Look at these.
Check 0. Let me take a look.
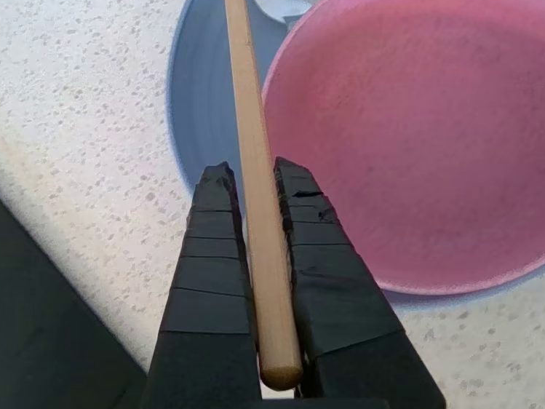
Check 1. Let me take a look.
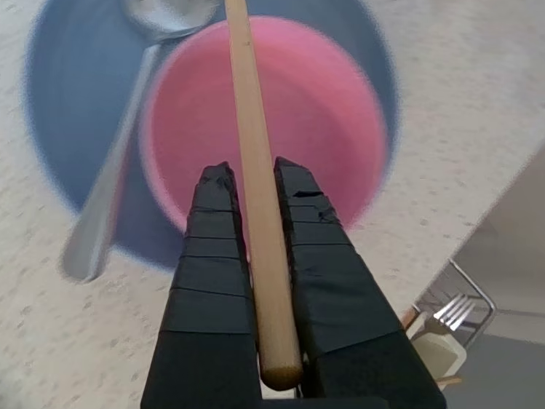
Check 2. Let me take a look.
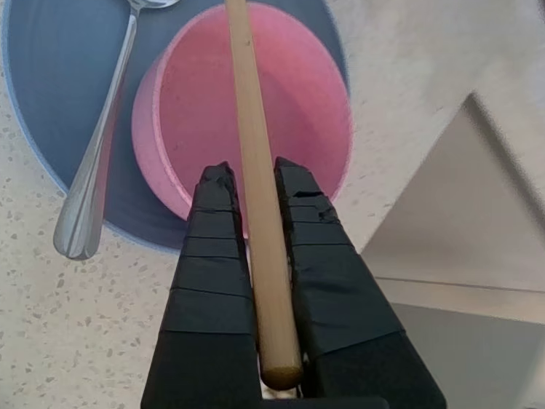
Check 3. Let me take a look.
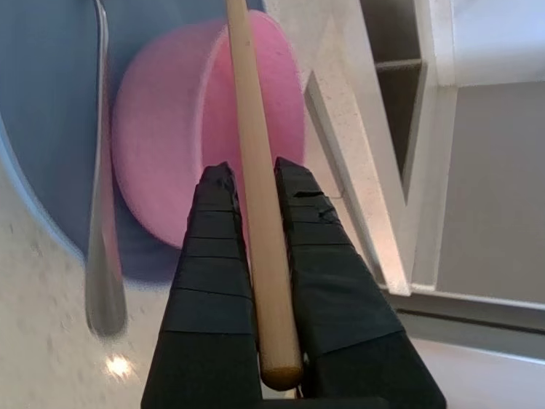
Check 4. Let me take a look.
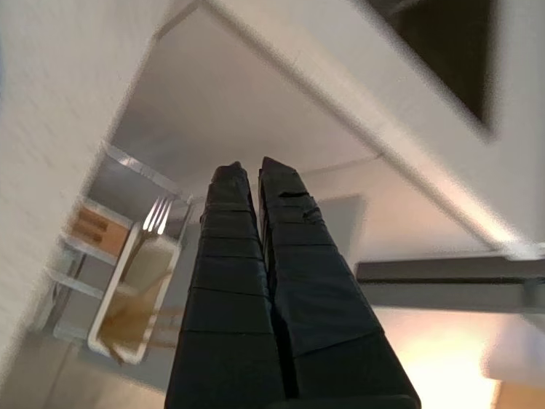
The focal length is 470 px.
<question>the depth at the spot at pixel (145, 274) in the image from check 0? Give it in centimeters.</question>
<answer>26.4cm</answer>
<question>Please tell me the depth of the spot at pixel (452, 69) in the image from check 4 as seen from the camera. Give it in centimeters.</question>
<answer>78.6cm</answer>
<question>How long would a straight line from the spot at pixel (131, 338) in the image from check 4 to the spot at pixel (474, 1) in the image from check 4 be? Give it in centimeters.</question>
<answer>75.4cm</answer>
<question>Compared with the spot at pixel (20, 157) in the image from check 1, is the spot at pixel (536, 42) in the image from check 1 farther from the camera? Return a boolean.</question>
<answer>True</answer>
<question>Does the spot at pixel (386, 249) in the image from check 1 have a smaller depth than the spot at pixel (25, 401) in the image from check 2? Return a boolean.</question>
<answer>False</answer>
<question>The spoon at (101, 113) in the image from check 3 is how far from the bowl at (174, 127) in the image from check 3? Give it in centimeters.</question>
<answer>3.7cm</answer>
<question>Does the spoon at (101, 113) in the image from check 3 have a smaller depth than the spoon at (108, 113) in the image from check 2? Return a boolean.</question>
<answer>True</answer>
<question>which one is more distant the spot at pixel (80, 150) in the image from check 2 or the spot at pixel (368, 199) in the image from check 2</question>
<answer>The spot at pixel (368, 199) in the image from check 2</answer>
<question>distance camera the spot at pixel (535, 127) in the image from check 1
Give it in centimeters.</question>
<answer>33.1cm</answer>
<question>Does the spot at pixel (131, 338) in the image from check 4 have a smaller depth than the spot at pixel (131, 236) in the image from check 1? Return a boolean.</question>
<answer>False</answer>
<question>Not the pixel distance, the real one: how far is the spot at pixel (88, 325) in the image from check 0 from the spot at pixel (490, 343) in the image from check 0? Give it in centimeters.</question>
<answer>20.9cm</answer>
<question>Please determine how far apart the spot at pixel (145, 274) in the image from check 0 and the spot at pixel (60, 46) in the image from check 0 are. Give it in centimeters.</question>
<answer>16.4cm</answer>
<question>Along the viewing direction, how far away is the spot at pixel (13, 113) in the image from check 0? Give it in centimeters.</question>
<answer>31.0cm</answer>
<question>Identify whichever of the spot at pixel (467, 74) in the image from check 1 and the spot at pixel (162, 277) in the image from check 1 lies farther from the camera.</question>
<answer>The spot at pixel (467, 74) in the image from check 1</answer>
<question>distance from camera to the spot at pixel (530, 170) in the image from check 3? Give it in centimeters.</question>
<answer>98.8cm</answer>
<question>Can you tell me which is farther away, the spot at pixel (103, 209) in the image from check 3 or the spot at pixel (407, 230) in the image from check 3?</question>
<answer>The spot at pixel (407, 230) in the image from check 3</answer>
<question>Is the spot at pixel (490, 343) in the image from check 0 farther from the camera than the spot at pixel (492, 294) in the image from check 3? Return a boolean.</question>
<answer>False</answer>
